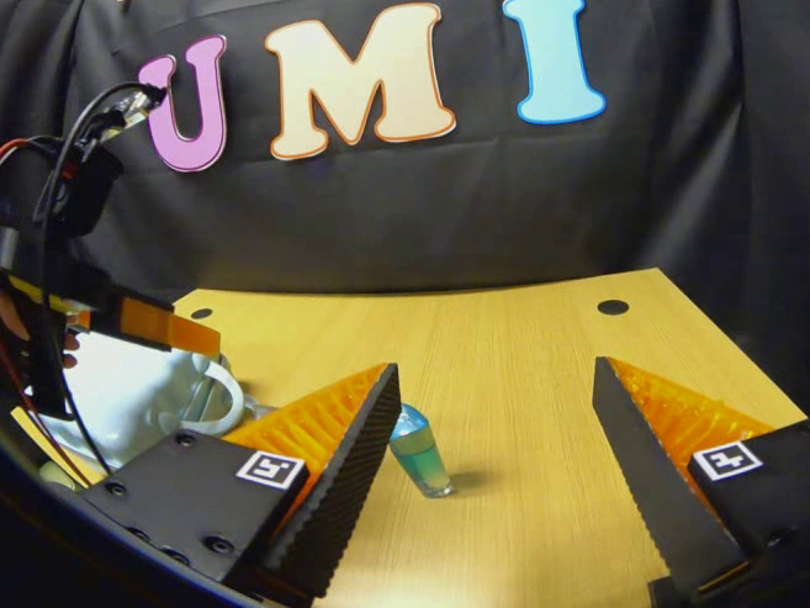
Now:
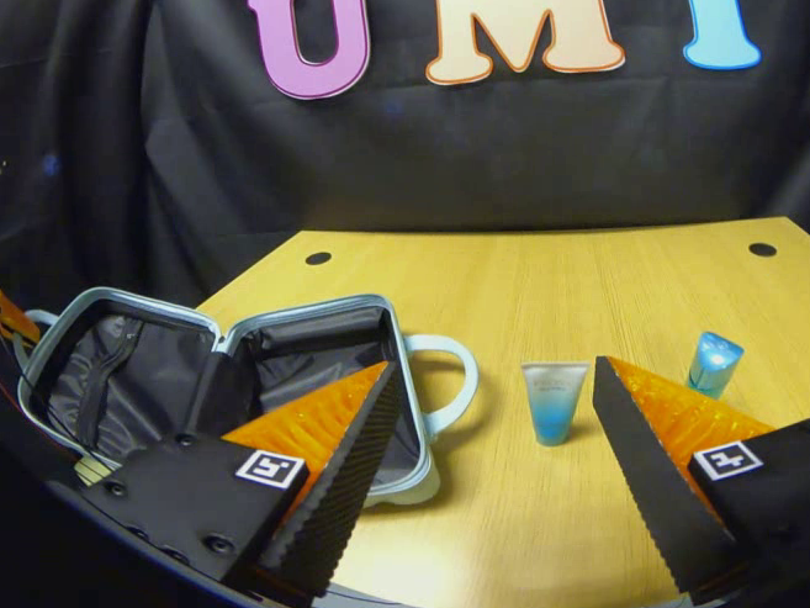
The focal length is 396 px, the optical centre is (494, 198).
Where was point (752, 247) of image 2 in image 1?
[602, 304]
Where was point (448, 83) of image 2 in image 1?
[290, 158]
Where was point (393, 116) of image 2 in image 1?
[253, 188]
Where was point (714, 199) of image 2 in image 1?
[567, 255]
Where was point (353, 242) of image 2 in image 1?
[233, 300]
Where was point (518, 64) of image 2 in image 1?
[351, 137]
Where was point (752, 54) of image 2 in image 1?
[596, 102]
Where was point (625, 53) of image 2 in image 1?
[456, 117]
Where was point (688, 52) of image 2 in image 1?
[523, 108]
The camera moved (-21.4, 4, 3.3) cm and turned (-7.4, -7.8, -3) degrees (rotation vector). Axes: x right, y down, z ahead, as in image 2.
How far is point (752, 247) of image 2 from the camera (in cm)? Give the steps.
Match in image 1: (602, 304)
Lens distortion: too large to triangulate
Depth by eye ~ 64.9 cm
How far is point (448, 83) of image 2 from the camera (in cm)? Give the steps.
Match in image 1: (290, 158)
Lens distortion: too large to triangulate
Depth by eye ~ 73.7 cm
